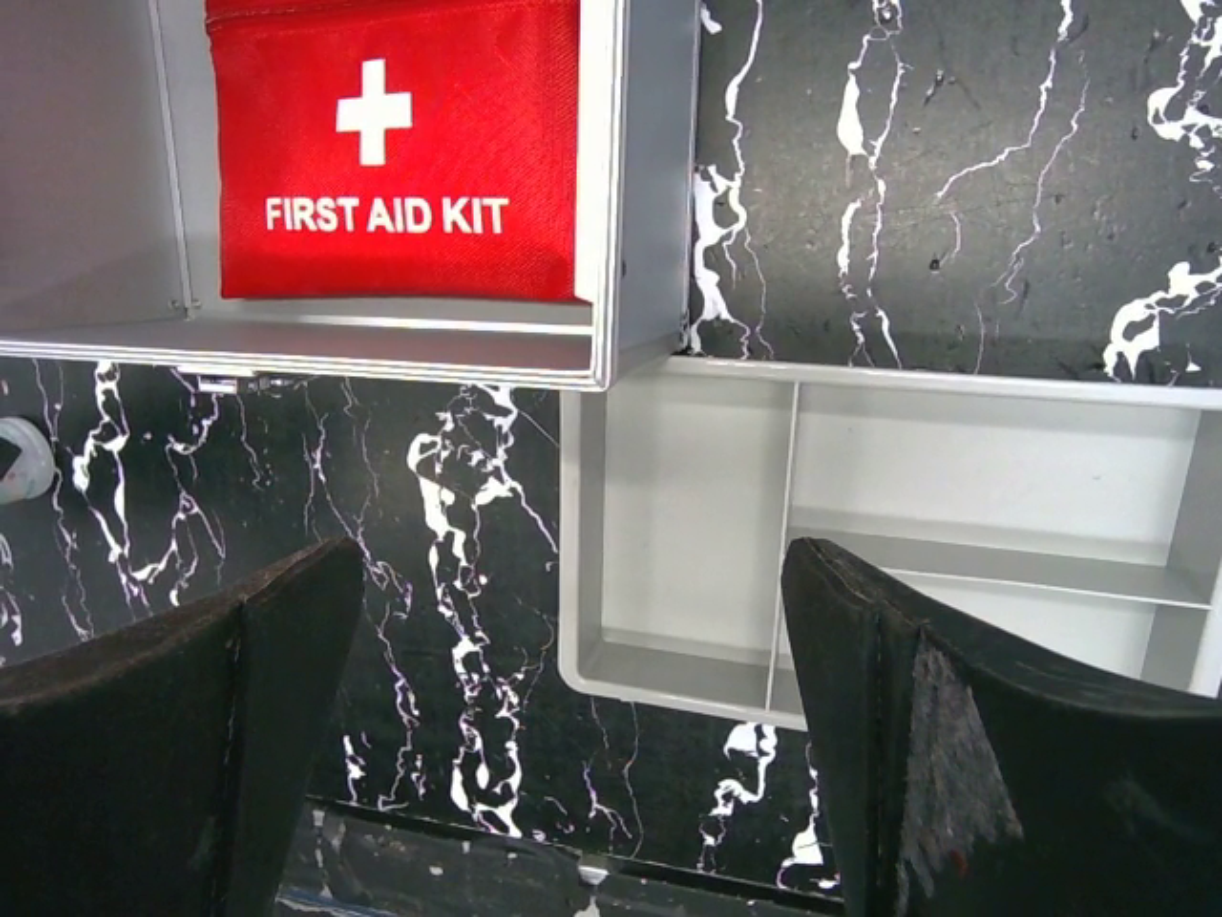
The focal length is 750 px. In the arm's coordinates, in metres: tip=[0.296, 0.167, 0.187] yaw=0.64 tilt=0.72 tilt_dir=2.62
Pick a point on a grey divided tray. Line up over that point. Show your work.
Grey divided tray: pixel (1051, 507)
Spot straight below the gripper: (716, 416)
Gap right in the image ~ 0.128 m
Gap up in the image ~ -0.027 m
Image right, in the arm's axes = (cos(yaw), sin(yaw)) = (cos(0.64), sin(0.64)) = (0.802, 0.597)
Image up, in the arm's axes = (-sin(yaw), cos(yaw)) = (-0.597, 0.802)
Move = gap right * image right + gap up * image up = 0.128 * (0.802, 0.597) + (-0.027) * (-0.597, 0.802) = (0.119, 0.055) m
Goal = tip + move = (0.296, 0.167) + (0.119, 0.055) = (0.415, 0.222) m
Length of the move = sqrt(0.119**2 + 0.055**2) = 0.131 m
Lined up to begin with (within 0.02 m)? 0.131 >= 0.02, so no
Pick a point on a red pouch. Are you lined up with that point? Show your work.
Red pouch: pixel (401, 132)
Spot straight below the gripper: (716, 416)
Gap right in the image ~ -0.112 m
Gap up in the image ~ 0.106 m
Image right, in the arm's axes = (cos(yaw), sin(yaw)) = (cos(0.64), sin(0.64)) = (0.802, 0.597)
Image up, in the arm's axes = (-sin(yaw), cos(yaw)) = (-0.597, 0.802)
Move = gap right * image right + gap up * image up = -0.112 * (0.802, 0.597) + 0.106 * (-0.597, 0.802) = (-0.153, 0.018) m
Goal = tip + move = (0.296, 0.167) + (-0.153, 0.018) = (0.143, 0.185) m
Length of the move = sqrt((-0.153)**2 + 0.018**2) = 0.154 m
Lined up (within 0.02 m)? 0.154 >= 0.02, so no
